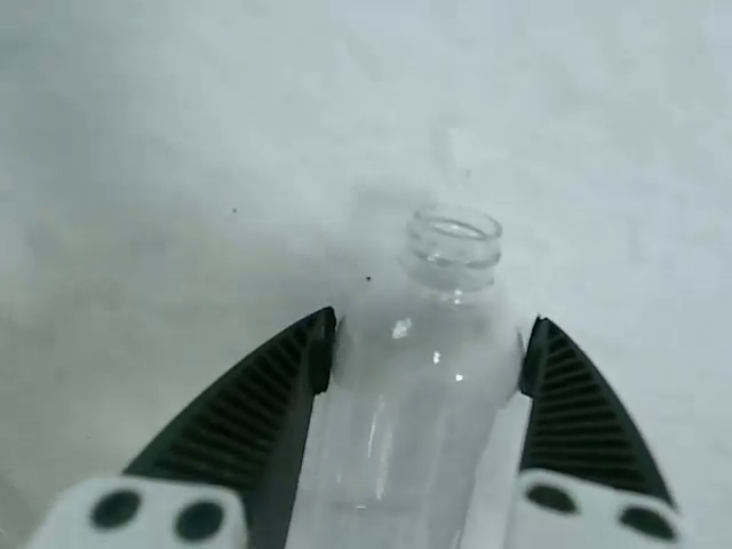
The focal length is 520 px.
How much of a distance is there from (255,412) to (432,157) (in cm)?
6.7

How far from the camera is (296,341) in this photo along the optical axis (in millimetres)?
121

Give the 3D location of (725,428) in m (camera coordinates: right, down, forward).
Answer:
(0.106, 0.047, 0.151)

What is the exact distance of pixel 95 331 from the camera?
0.148 m

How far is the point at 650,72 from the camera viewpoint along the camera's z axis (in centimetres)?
10.8

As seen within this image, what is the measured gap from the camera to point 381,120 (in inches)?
4.55

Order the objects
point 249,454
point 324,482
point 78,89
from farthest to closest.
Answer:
point 324,482 > point 78,89 > point 249,454

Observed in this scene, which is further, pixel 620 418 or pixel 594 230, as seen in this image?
pixel 594 230

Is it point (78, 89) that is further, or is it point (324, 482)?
point (324, 482)

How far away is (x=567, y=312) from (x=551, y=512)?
0.072 metres

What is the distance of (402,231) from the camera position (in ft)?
0.419

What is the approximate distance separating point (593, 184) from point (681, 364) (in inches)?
2.38

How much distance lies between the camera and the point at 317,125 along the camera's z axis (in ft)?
0.384

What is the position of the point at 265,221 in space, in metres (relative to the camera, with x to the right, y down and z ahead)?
(-0.023, -0.011, 0.129)

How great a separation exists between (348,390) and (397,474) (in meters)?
0.033

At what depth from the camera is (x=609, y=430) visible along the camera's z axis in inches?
3.60

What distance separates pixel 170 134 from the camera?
0.120 metres
